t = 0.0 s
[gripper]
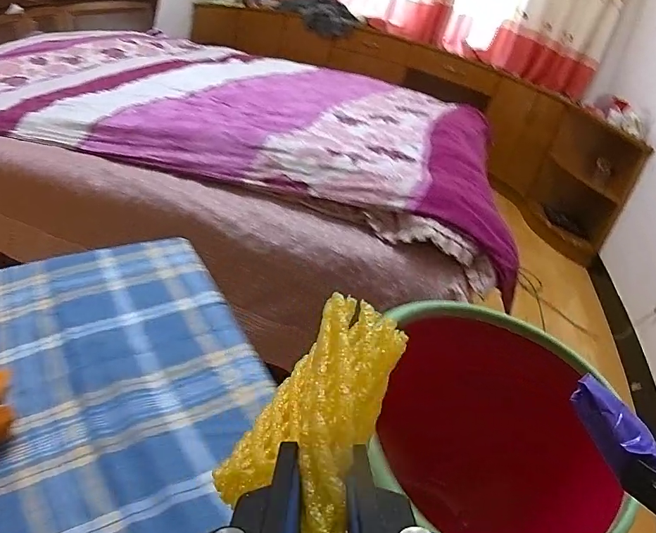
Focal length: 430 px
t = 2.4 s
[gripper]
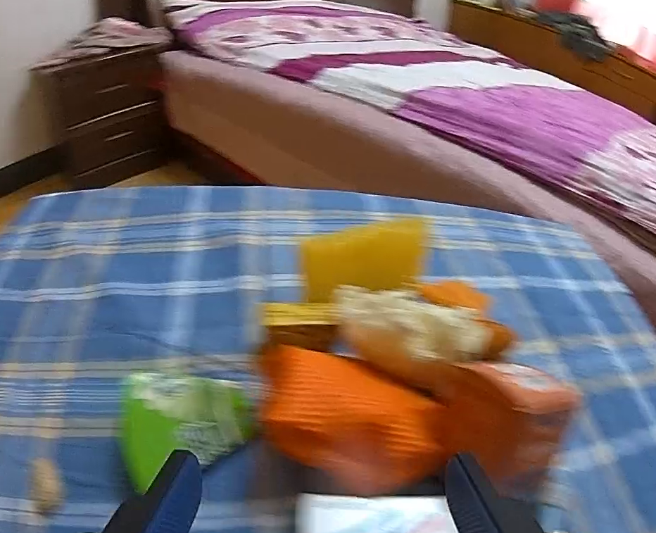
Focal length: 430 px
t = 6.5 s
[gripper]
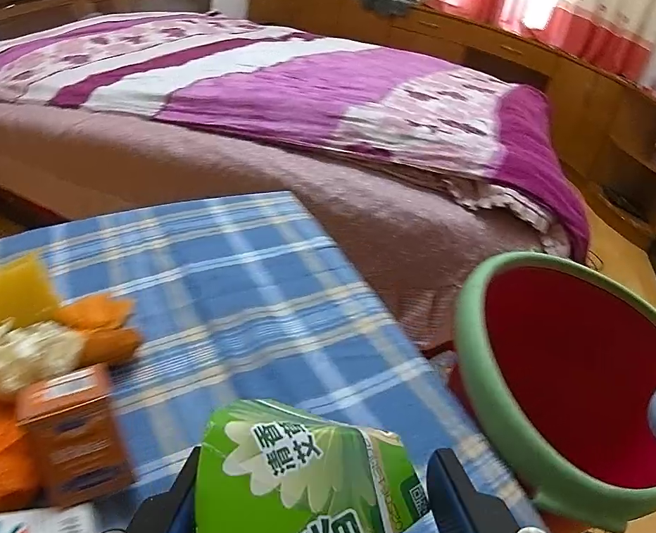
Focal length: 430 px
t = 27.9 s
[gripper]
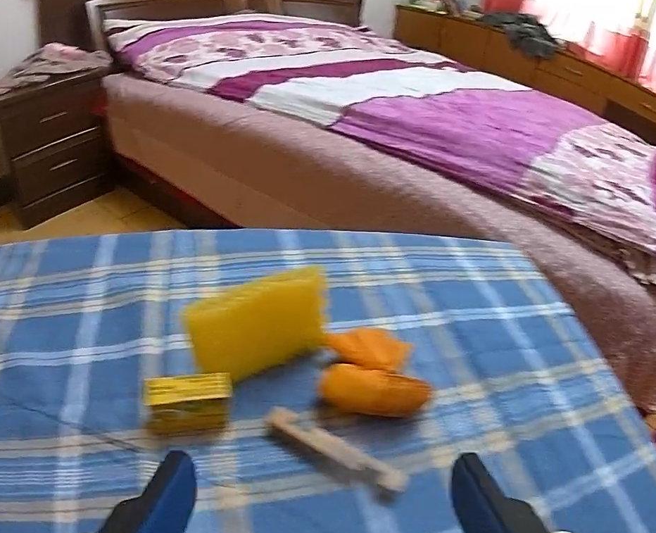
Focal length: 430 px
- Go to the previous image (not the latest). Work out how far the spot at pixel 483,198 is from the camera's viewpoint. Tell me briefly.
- I'd estimate 0.68 m.
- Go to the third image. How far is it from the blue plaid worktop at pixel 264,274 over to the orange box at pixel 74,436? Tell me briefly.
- The distance is about 0.21 m.
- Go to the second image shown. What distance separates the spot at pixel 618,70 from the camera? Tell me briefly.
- I'd say 2.22 m.
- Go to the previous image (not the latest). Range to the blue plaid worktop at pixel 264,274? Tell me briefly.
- The blue plaid worktop at pixel 264,274 sits about 0.34 m away.
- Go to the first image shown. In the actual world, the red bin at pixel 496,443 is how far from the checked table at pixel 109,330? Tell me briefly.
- Estimated: 0.38 m.
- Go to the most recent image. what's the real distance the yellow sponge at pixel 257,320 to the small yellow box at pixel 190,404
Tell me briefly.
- Best guess: 0.06 m.
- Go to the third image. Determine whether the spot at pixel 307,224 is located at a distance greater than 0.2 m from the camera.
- Yes
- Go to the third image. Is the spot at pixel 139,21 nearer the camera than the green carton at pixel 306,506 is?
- No
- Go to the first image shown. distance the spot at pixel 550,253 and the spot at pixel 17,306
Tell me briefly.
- Straight line: 2.37 m.
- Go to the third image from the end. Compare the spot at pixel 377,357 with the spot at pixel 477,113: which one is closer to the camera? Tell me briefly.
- Pretty sure it's the spot at pixel 377,357.
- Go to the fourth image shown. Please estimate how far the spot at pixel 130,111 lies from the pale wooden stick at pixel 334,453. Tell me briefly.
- That's roughly 1.42 m.
